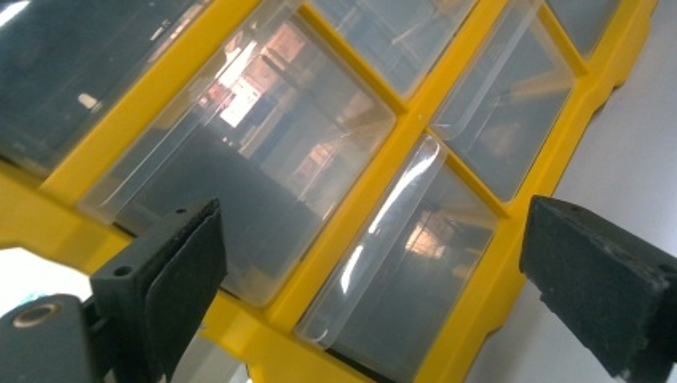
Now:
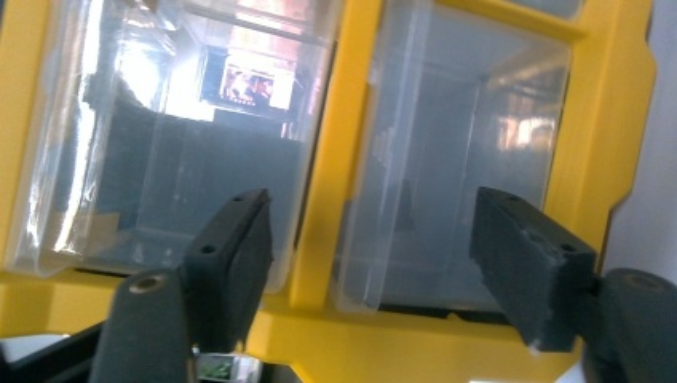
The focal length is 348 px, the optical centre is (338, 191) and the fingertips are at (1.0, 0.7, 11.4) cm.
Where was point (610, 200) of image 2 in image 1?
[490, 327]
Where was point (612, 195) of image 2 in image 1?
[492, 324]
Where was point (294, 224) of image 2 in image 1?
[293, 262]
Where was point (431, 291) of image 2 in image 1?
[374, 355]
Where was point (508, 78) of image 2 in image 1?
[454, 218]
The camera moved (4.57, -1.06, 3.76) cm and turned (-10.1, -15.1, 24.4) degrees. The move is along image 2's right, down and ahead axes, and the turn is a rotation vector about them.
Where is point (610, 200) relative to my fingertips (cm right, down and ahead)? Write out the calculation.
Match in image 1: (490, 327)
Lens distortion: small
With the camera's turn undone = (490, 327) rotated by (10.1, 15.1, -24.4) degrees = (644, 175)
Disparity in x = 644 - 610 = 34 px
Pixels from centre = 644 - 338 = 306 px
Depth = (focal length * move right - pixels from centre * move ahead) / disparity = (348 * 4.57 - 306 * 3.76) / 34 = (1590.36 - 1150.56) / 34 = 439.8 / 34 = 12.9 cm
Right of the camera = (x - centre x) * depth / focal length = (610 - 338) * 12.9 / 348 = 10.1 cm
Down from the camera = (y - centre y) * depth / focal length = (200 - 191) * 12.9 / 348 = 0.3 cm
Offset = (right, down, depth) - fingertips = (10.1, 0.3, 12.9) - (1.0, 0.7, 11.4) = (9.1, -0.4, 1.5) cm
Between the fingers? no
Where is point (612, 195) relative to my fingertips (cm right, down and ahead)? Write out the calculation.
Match in image 1: (492, 324)
Lens distortion: small
With the camera's turn undone = (492, 324) rotated by (10.1, 15.1, -24.4) degrees = (646, 171)
Disparity in x = 646 - 612 = 34 px
Pixels from centre = 646 - 338 = 308 px
Depth = (focal length * move right - pixels from centre * move ahead) / disparity = (348 * 4.57 - 308 * 3.76) / 34 = (1590.36 - 1158.08) / 34 = 432.28 / 34 = 12.7 cm
Right of the camera = (x - centre x) * depth / focal length = (612 - 338) * 12.7 / 348 = 10.0 cm
Down from the camera = (y - centre y) * depth / focal length = (195 - 191) * 12.7 / 348 = 0.1 cm
Offset = (right, down, depth) - fingertips = (10.0, 0.1, 12.7) - (1.0, 0.7, 11.4) = (9.0, -0.6, 1.3) cm
Between the fingers? no
